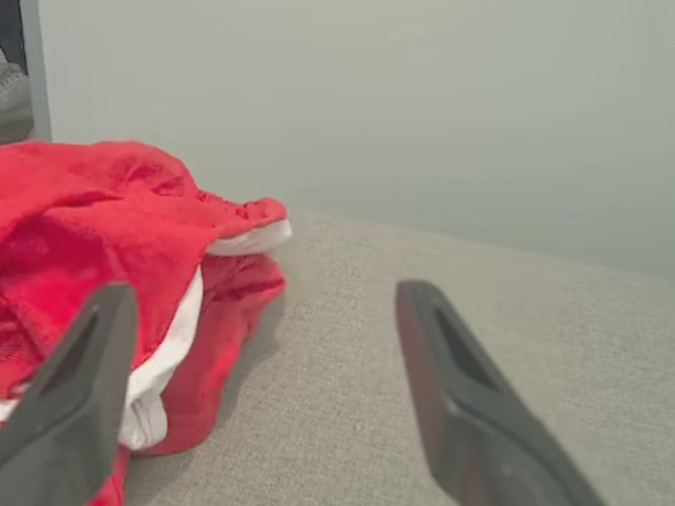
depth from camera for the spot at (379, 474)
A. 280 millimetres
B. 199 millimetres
A
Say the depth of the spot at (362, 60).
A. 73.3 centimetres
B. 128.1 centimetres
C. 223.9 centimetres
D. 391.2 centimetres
A
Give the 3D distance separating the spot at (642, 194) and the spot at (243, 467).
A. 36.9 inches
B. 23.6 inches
B
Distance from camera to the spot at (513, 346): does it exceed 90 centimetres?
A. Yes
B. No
B
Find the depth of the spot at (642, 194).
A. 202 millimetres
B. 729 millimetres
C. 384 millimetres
B
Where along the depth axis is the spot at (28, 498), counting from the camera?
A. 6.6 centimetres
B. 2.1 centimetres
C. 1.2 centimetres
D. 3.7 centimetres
A
